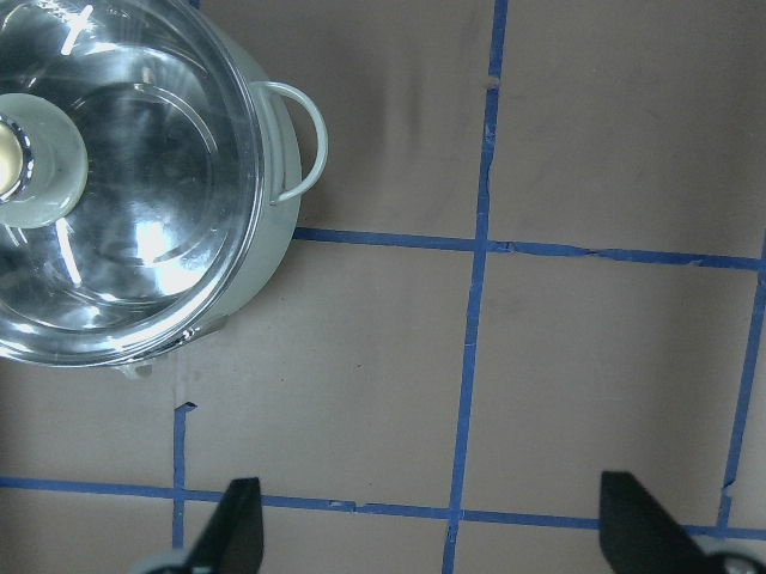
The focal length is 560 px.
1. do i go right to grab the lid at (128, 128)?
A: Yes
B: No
B
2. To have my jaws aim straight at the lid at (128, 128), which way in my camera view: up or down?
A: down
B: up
B
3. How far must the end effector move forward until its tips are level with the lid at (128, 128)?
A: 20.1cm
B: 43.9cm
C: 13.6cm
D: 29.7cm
A
